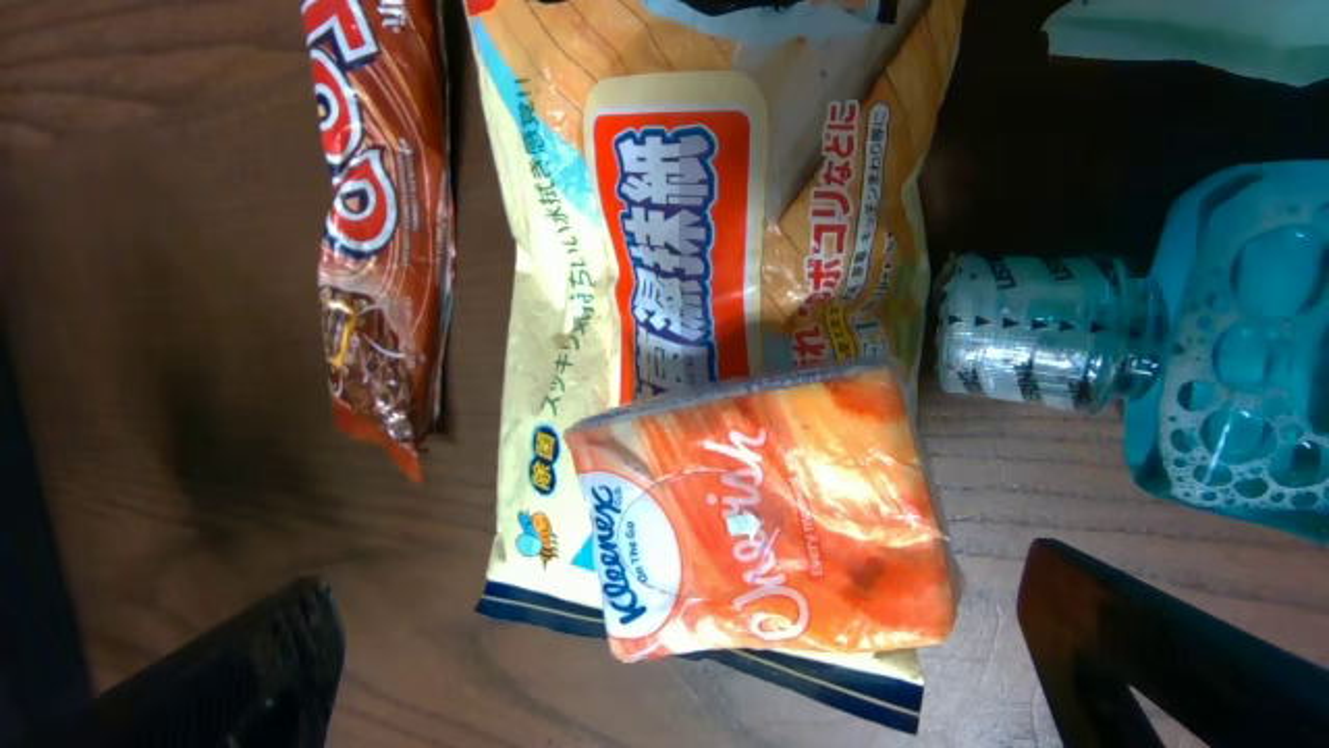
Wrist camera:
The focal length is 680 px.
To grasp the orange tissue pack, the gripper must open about 6.8 cm.
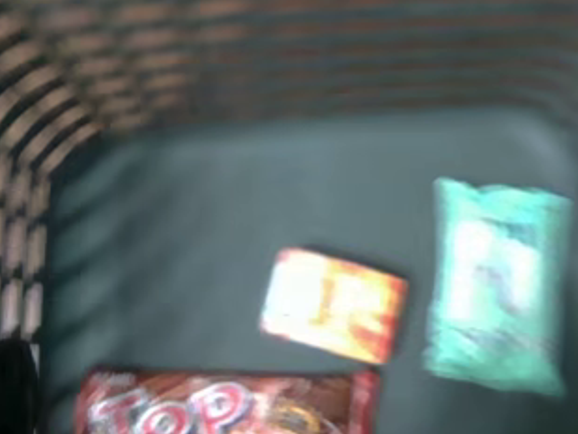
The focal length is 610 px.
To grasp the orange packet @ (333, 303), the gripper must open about 5.6 cm.
